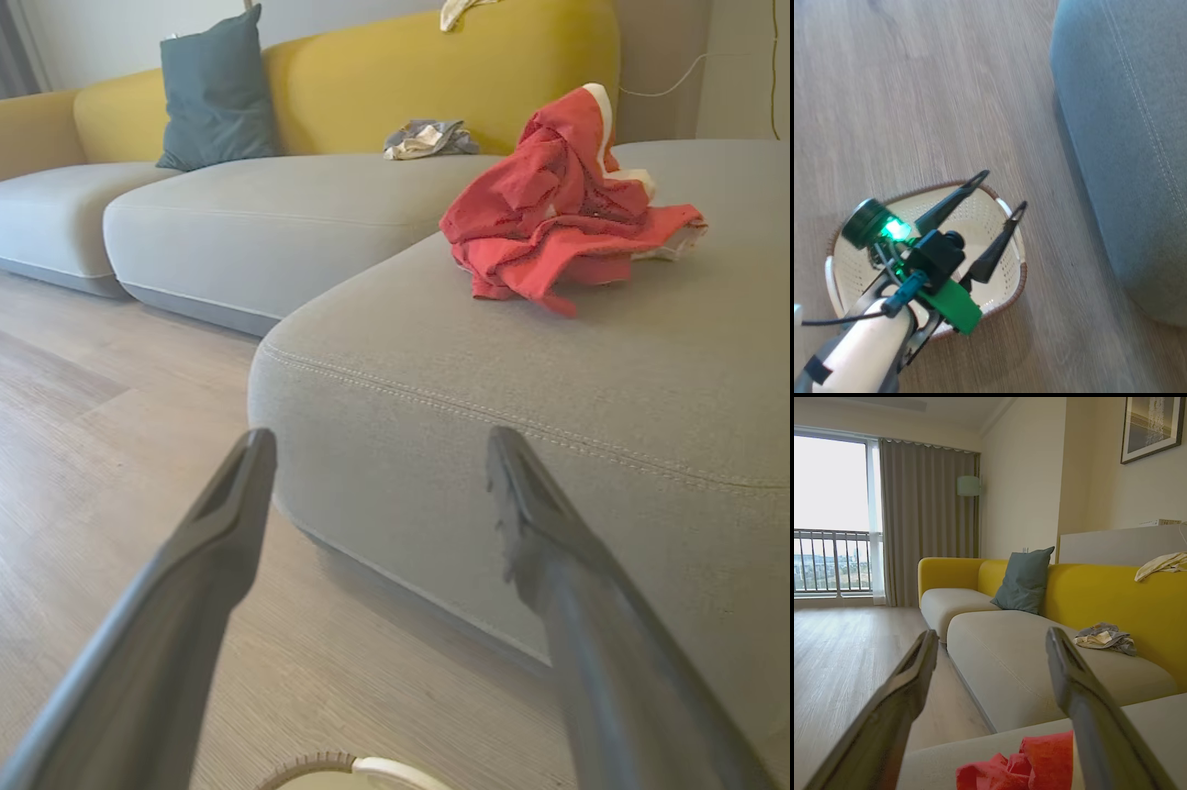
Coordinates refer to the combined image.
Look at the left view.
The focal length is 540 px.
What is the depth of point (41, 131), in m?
2.288
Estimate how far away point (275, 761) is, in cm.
51.6
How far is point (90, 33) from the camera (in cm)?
251.6
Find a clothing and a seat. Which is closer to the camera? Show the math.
Clothing: at (565, 207), depth ≈ 45.9 cm
Seat: at (575, 363), depth ≈ 41.0 cm
Compare the depths: 41.0 < 45.9
Closer: seat
